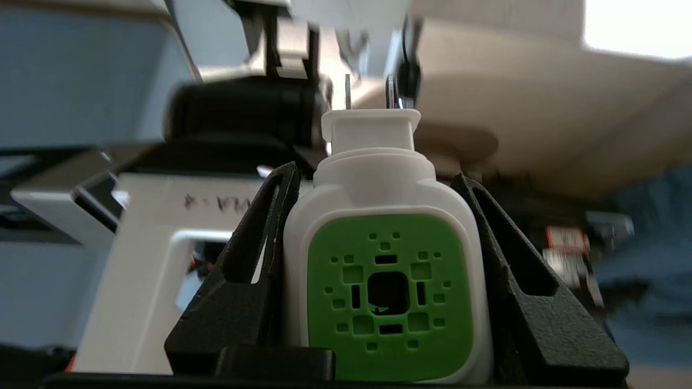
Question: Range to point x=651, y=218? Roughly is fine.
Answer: Point x=651, y=218 appears at a camera distance of 44 inches.

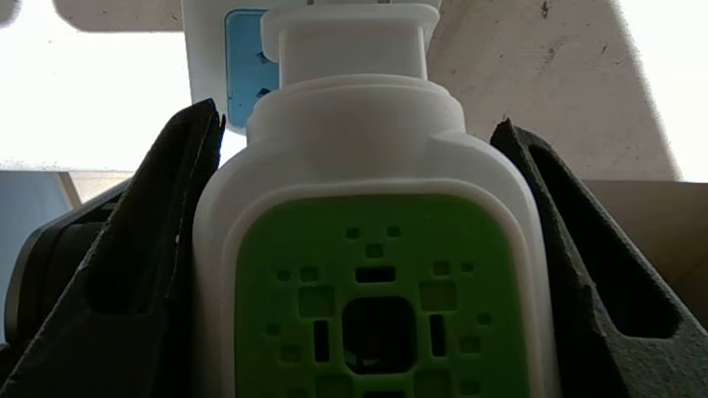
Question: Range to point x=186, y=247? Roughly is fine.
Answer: Point x=186, y=247 appears at a camera distance of 4 inches.

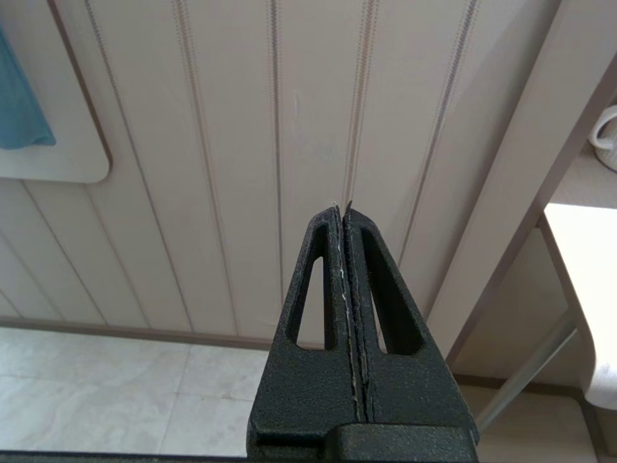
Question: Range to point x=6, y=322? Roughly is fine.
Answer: Point x=6, y=322 appears at a camera distance of 43 inches.

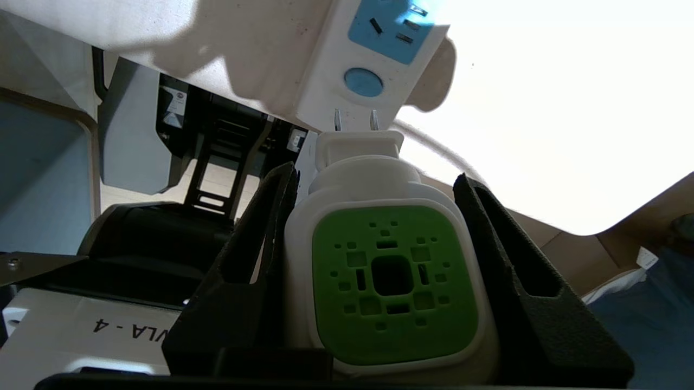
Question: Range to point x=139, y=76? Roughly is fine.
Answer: Point x=139, y=76 appears at a camera distance of 28 inches.

